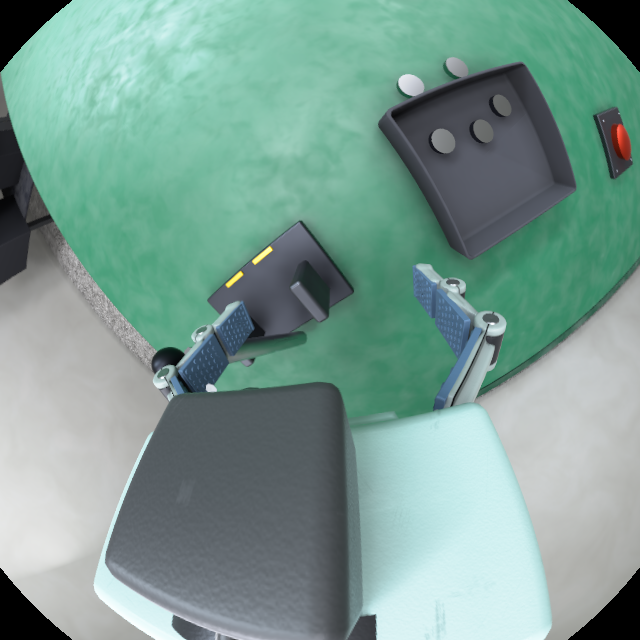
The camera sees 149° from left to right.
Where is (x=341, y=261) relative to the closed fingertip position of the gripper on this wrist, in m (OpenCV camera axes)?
(0.025, -0.056, 0.119)

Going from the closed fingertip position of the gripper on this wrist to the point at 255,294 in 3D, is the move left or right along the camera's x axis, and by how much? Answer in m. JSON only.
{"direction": "left", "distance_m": 0.084}

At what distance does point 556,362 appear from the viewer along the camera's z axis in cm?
122.1

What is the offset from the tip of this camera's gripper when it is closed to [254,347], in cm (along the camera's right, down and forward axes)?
(-5.8, 3.9, 3.3)

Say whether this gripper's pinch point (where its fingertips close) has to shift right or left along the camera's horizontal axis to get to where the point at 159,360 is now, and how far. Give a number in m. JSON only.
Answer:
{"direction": "left", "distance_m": 0.096}

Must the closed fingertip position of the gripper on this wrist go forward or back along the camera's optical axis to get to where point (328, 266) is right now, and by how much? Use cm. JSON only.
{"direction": "forward", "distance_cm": 10.9}

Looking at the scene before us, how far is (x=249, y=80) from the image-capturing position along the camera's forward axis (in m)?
0.17

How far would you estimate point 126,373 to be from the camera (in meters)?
1.36

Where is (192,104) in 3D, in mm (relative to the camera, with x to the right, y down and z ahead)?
(-155, -262, 184)

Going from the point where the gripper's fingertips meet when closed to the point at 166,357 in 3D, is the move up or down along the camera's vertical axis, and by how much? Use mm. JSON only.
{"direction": "down", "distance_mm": 38}

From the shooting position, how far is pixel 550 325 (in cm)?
32.0

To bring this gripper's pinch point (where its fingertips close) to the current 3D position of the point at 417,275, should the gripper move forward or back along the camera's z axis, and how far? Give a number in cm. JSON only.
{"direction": "back", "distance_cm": 1.9}

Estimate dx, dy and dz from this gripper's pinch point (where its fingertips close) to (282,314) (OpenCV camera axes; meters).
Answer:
(-0.051, 0.008, 0.146)

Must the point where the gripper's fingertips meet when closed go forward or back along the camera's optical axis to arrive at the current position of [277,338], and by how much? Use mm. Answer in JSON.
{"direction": "forward", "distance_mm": 72}

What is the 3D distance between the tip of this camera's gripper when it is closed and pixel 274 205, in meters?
0.15

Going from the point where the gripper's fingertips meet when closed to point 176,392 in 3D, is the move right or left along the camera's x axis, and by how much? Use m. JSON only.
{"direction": "left", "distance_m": 0.069}

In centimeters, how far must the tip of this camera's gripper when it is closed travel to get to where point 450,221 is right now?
16.3

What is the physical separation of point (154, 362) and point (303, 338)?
19.0 cm
